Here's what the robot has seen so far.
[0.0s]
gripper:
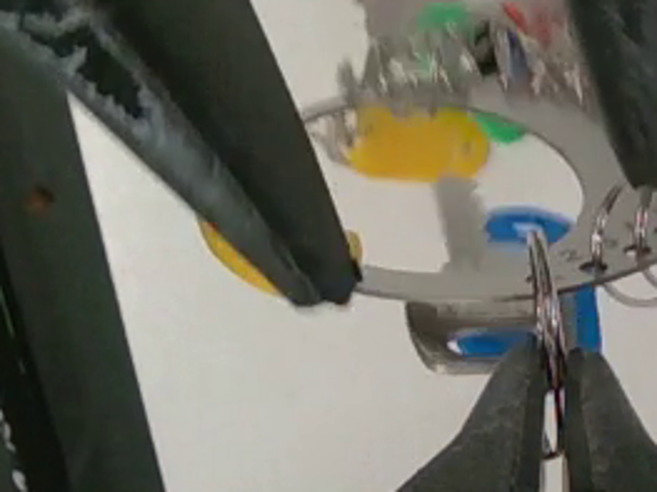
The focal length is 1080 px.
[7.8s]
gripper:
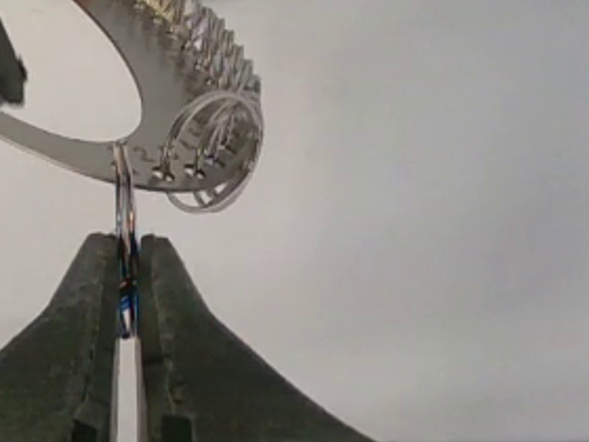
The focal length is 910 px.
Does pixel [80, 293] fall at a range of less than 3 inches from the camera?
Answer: No.
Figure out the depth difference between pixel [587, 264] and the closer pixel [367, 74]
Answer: Roughly 4.0 inches.
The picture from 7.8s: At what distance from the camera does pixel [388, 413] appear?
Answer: Approximately 18.6 inches.
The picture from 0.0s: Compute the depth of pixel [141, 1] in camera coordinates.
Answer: The camera is 3.4 inches from pixel [141, 1].
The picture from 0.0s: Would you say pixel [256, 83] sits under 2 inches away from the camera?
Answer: No.
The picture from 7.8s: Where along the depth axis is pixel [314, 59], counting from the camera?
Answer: It's about 12.9 inches away.
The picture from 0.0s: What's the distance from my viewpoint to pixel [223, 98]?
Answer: It's about 3.7 inches away.
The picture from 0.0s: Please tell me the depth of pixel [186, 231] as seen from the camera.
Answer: Looks like 13.4 inches.
